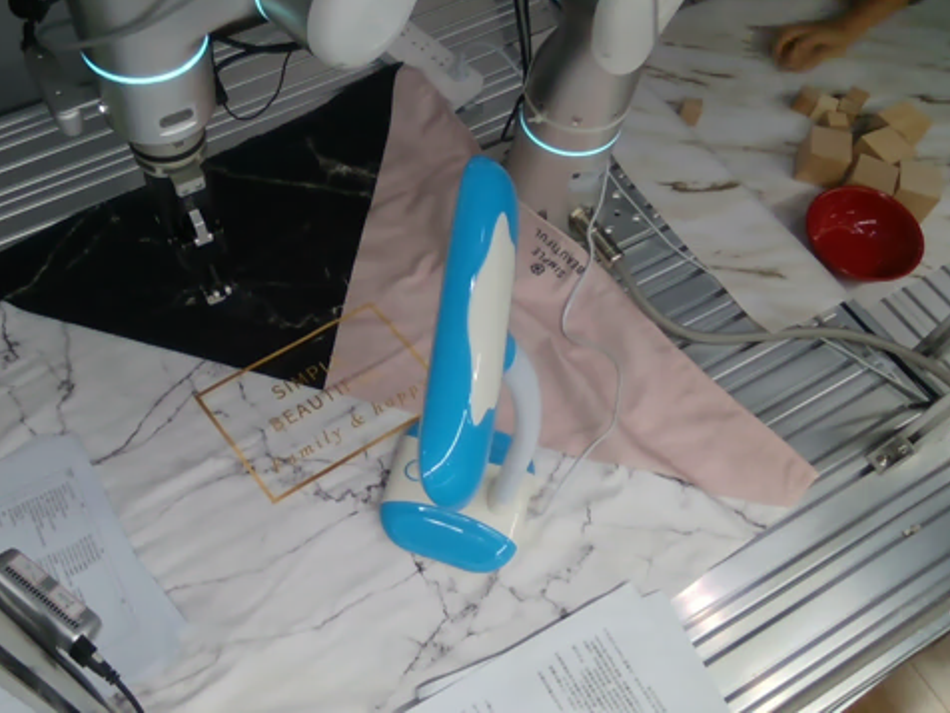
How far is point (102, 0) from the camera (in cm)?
64.1
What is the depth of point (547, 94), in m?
1.052
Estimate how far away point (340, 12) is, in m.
0.635
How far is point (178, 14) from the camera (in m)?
0.672
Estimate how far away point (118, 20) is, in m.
0.655
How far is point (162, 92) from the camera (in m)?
0.724
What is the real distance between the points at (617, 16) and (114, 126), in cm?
50.4
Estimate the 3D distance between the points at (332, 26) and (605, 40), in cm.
42.1
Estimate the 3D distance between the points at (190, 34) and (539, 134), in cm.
53.5
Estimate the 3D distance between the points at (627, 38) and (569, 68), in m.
0.076
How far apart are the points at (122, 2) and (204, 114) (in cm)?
14.2
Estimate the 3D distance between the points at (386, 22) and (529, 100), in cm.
46.5
